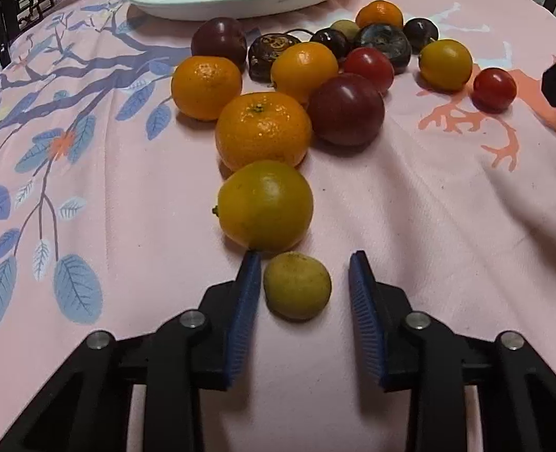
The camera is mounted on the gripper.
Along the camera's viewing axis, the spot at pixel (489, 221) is 128 millimetres out.
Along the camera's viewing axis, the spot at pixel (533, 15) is 256 millimetres out.
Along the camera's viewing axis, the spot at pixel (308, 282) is 108 millimetres out.
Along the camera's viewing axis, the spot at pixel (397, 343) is 74 millimetres out.
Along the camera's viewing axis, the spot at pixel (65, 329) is 117 millimetres out.
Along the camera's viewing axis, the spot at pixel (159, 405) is 57 millimetres out.
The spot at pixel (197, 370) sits 70 millimetres from the camera.
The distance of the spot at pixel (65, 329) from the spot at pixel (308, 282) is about 111 millimetres.
